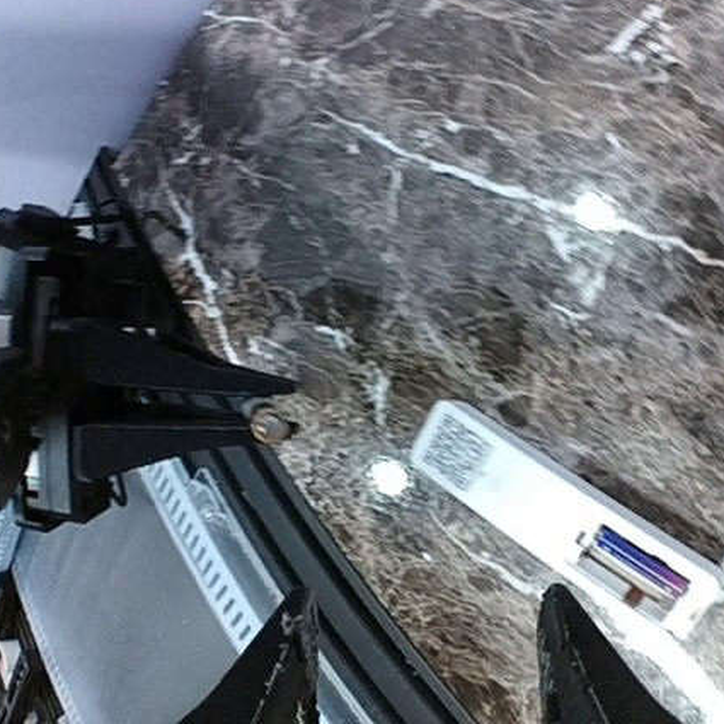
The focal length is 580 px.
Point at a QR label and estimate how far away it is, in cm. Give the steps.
Location: (459, 452)
Edges: (441, 476), (471, 432)
Apparent size = √((471 − 441)² + (476 − 432)²) = 53 px
True size ≈ 2.5 cm
Depth = focal length × true size / apparent size = 580 × 2.5 / 53 = 27.4 cm
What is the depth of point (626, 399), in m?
0.24
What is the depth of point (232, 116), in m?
0.43
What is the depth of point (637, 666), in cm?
21.4
